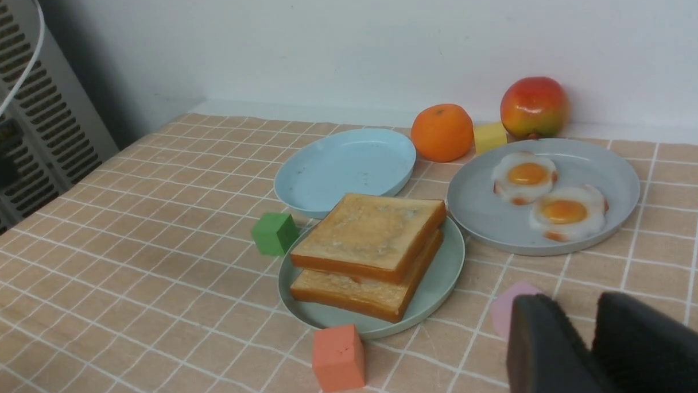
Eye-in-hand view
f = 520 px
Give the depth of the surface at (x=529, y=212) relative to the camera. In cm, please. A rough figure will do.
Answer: ~53 centimeters
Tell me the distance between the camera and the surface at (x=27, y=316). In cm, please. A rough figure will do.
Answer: ~61 centimeters
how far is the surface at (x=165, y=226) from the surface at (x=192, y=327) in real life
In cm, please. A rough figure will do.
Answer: ~21 centimeters
